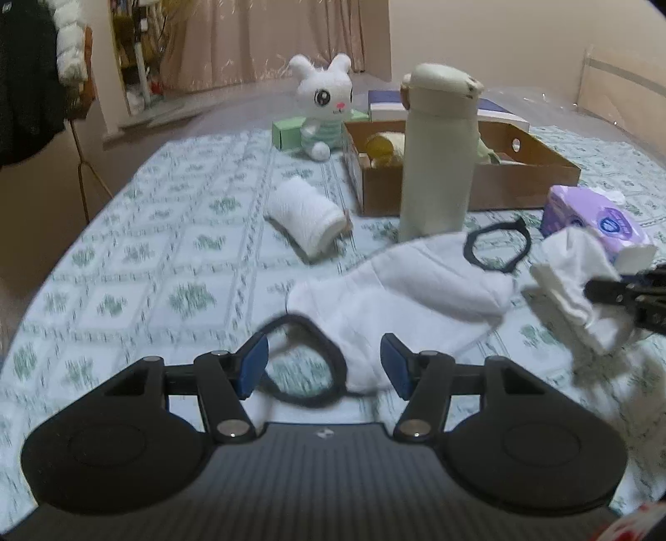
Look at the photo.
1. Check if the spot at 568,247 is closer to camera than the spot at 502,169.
yes
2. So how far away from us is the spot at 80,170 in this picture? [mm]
about 1108 mm
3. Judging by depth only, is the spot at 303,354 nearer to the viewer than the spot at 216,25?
yes
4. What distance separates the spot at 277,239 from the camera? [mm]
about 336 mm
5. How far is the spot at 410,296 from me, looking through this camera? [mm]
about 252 mm
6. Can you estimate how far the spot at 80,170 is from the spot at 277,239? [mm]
about 1434 mm
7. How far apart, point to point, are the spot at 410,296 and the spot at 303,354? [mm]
about 100 mm
